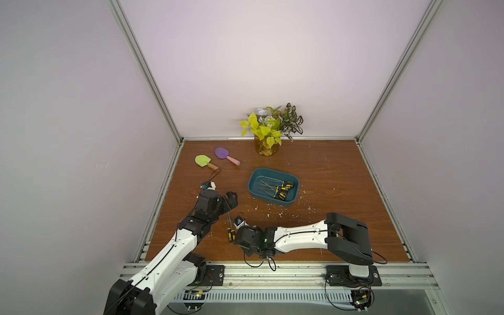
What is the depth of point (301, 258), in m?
0.799
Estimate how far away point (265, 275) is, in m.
0.767
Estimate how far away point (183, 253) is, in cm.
53.5
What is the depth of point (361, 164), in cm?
112.7
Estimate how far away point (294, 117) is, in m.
0.978
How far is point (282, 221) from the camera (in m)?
0.901
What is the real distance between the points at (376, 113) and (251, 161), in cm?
76.4
